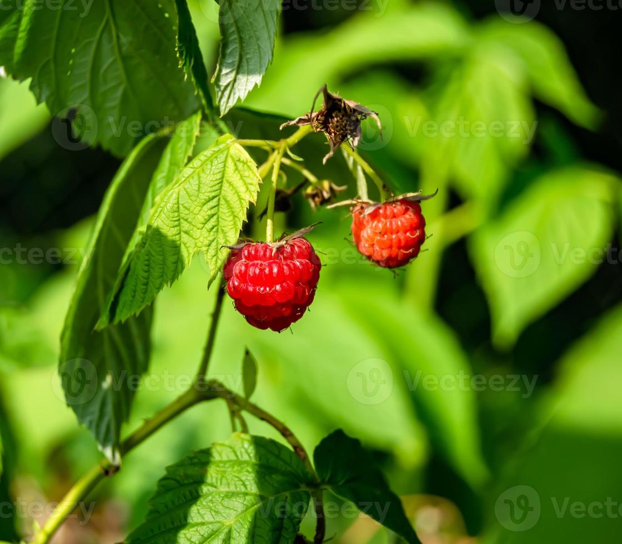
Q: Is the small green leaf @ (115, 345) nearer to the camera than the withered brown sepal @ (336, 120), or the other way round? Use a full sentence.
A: Checking the withered brown sepal @ (336, 120) against the small green leaf @ (115, 345), the one with less depth is the withered brown sepal.
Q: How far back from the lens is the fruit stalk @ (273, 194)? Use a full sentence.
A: The fruit stalk @ (273, 194) has a depth from the camera of 200 mm.
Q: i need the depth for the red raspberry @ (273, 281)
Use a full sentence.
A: Seen from the camera, the red raspberry @ (273, 281) lies at a depth of 195 mm.
